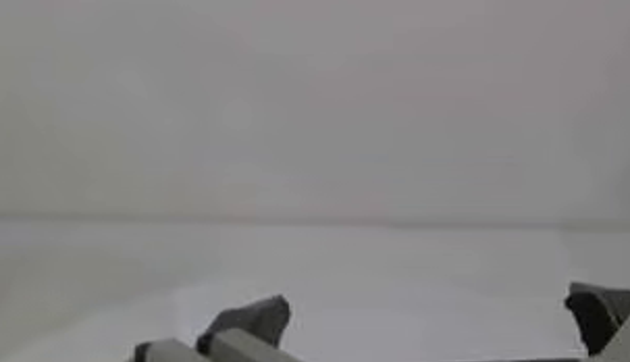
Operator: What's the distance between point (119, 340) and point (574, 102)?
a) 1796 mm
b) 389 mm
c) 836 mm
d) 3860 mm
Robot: b) 389 mm
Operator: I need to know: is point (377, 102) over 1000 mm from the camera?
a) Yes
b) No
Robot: b) No
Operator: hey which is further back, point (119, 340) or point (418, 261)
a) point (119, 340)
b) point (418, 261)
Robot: b) point (418, 261)
